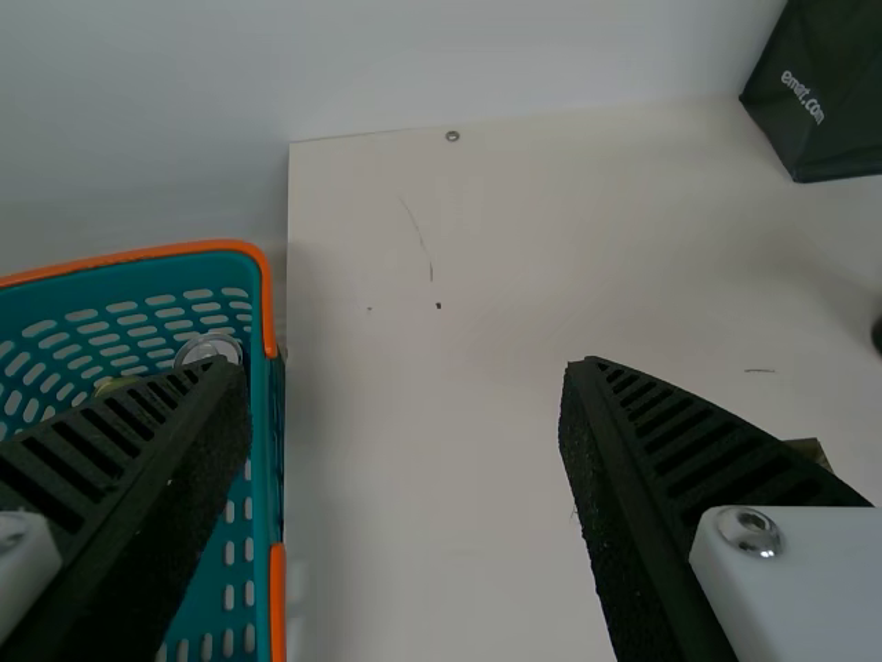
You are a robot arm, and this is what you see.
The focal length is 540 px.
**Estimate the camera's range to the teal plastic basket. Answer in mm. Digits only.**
469

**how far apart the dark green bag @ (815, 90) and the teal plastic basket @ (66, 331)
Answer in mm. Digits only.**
702

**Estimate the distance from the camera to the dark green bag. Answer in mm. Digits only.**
480

